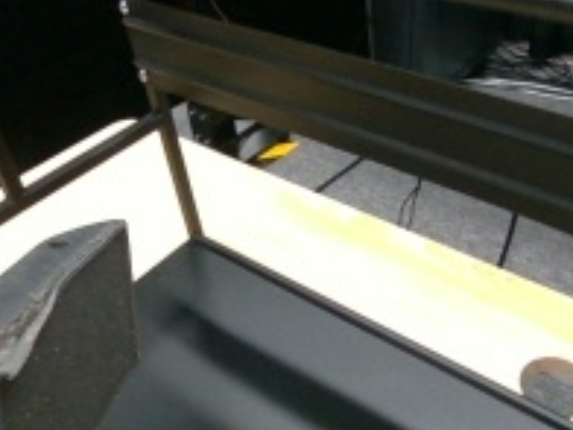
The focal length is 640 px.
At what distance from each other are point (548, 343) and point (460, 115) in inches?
8.14

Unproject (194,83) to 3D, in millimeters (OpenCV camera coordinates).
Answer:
(-52, -75, 368)

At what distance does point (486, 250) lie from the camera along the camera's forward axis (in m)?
1.37

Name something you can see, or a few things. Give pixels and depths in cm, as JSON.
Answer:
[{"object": "small dark round disc", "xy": [553, 384], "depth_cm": 37.0}]

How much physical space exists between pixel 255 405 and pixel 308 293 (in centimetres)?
8.7

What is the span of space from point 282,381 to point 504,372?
13.6 centimetres

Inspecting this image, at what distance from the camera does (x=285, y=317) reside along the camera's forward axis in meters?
0.42

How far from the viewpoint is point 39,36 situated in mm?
1252

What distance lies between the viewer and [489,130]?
0.829 ft

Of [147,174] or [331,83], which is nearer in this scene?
[331,83]

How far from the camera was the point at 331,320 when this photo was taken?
0.41m

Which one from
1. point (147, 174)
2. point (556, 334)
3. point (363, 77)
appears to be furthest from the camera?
point (147, 174)

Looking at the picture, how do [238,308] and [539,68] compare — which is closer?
[238,308]

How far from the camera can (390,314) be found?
42.8 cm

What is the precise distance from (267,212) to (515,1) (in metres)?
0.41

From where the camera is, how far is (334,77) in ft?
0.97

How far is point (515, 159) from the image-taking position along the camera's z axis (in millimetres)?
255

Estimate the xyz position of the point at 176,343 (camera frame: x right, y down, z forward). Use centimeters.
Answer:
(-6.8, 8.1, 40.9)
